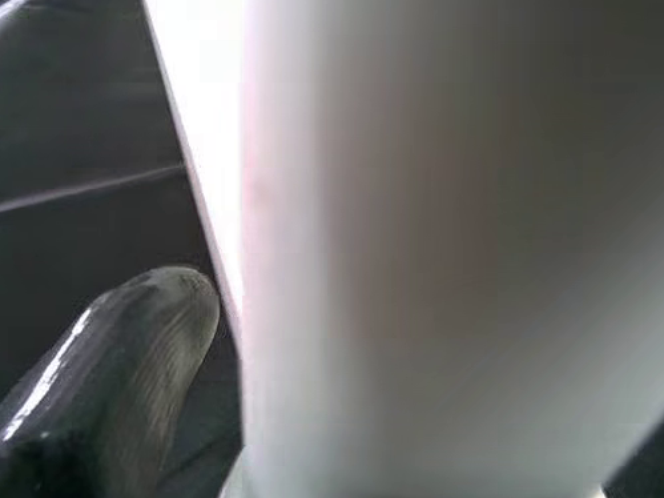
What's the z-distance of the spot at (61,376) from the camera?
The depth is 0.068 metres.
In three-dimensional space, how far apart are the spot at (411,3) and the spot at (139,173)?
Close to 0.152 metres.
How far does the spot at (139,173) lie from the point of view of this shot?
Depth: 0.213 metres.
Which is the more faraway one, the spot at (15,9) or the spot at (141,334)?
The spot at (15,9), by depth.
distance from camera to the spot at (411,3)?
Roughly 0.093 metres.
